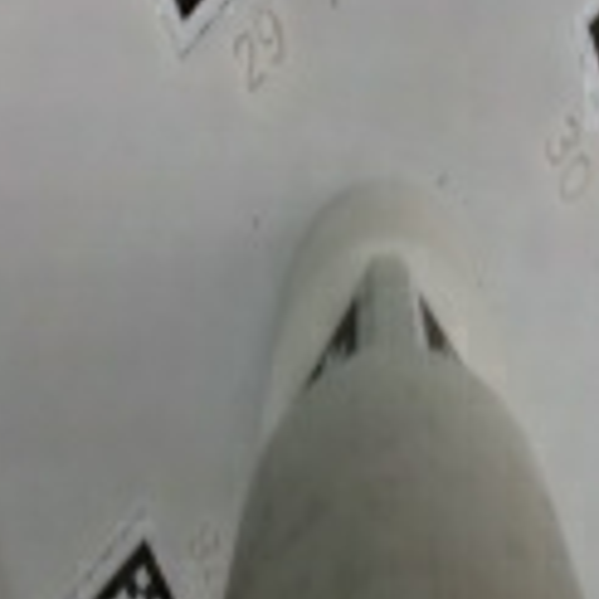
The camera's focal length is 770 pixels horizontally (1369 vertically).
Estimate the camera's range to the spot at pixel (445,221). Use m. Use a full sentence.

Measured from the camera, the spot at pixel (445,221) is 0.151 m away.

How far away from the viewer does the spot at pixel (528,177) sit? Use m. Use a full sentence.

The spot at pixel (528,177) sits 0.149 m from the camera.

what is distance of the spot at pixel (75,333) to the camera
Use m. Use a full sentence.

The camera sees the spot at pixel (75,333) at a depth of 0.160 m.

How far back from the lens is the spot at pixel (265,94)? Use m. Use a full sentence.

The spot at pixel (265,94) has a depth from the camera of 0.150 m.

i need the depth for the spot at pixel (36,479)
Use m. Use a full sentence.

The estimated depth of the spot at pixel (36,479) from the camera is 0.166 m.

